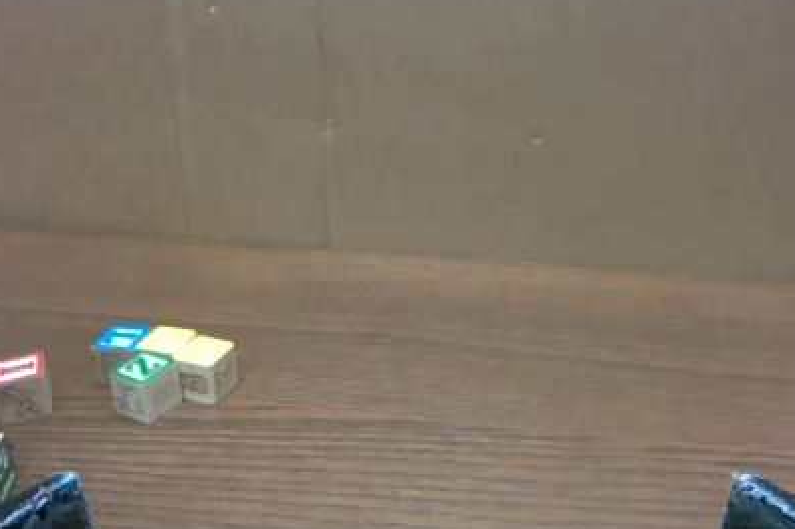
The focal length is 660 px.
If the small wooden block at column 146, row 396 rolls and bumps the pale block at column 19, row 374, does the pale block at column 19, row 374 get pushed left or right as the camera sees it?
left
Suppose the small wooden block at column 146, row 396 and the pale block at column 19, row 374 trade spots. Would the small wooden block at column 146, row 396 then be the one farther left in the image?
yes
